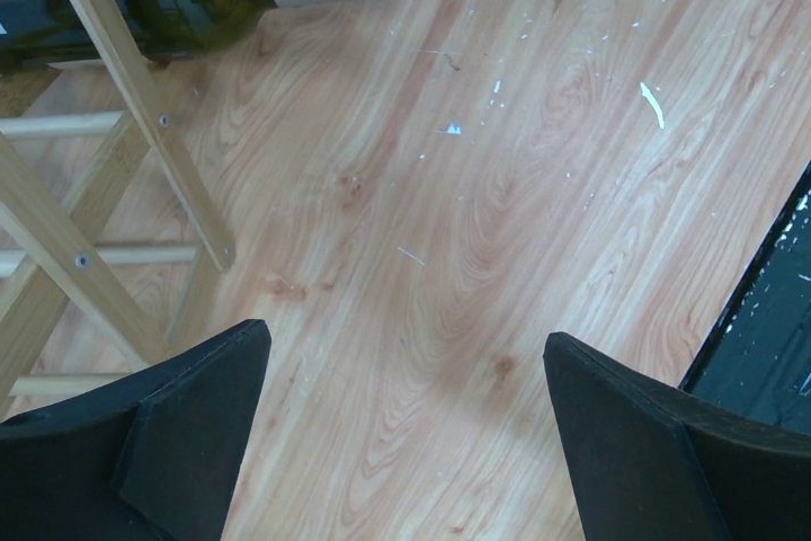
- fingertips to the wine bottle: 11.6 inches
